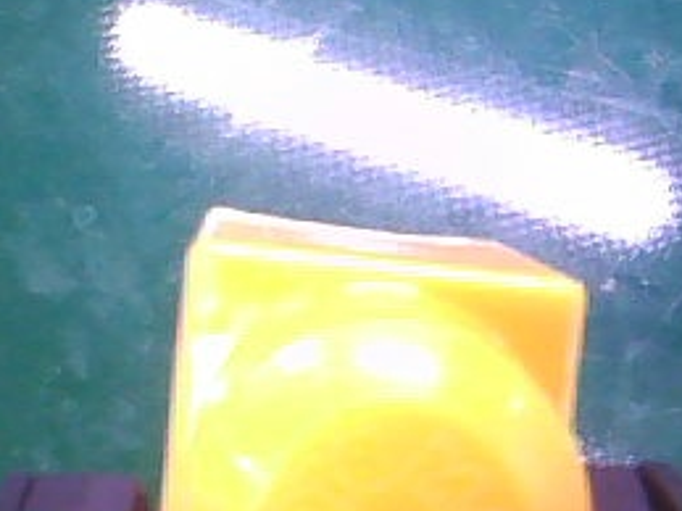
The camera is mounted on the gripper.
Between point (570, 190) and the yellow plastic two-stud brick at (375, 422), which is further from where the shot was taken?
Answer:
Point (570, 190).
Give me the depth of point (333, 193). I need it in centimeters. Roughly is fine.
Answer:
42 cm.
How much is the distance from point (183, 180) to the yellow plastic two-stud brick at (375, 422) in centimeters? Roughly is fine.
Answer:
33 cm.
What is the distance between the camera and point (9, 138) in centimeters? Roughly is fine.
Answer:
42 cm.
How far would I have to move to get from point (333, 193) to point (9, 138) in a straight line in centimeters? Roughly is fine.
Answer:
11 cm.
Which is nearest the camera out of point (356, 259) and point (183, 180)?
Answer:
Point (356, 259).
